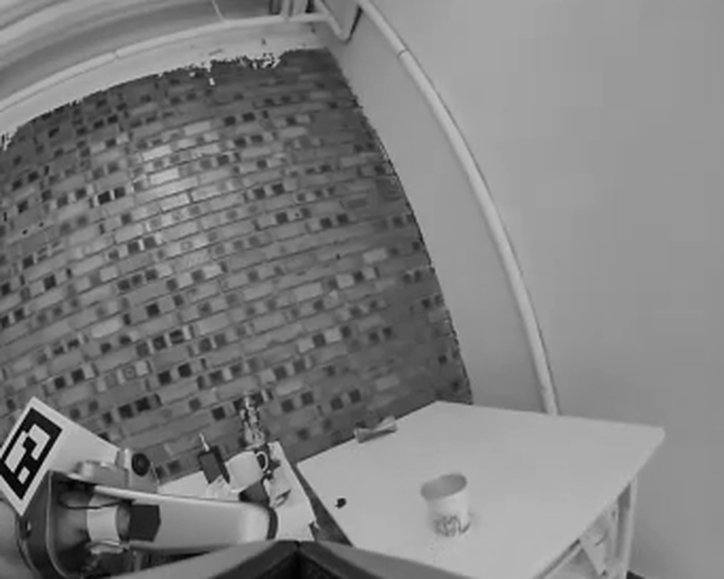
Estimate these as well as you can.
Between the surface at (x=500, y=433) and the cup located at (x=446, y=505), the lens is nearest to the cup located at (x=446, y=505).
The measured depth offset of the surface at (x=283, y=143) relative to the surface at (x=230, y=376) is 309 millimetres.
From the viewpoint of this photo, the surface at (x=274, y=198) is 1236 millimetres away.
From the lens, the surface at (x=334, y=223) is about 1297 millimetres away.
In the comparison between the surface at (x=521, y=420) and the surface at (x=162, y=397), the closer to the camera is the surface at (x=521, y=420).
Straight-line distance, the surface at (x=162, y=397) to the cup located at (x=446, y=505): 947 millimetres.
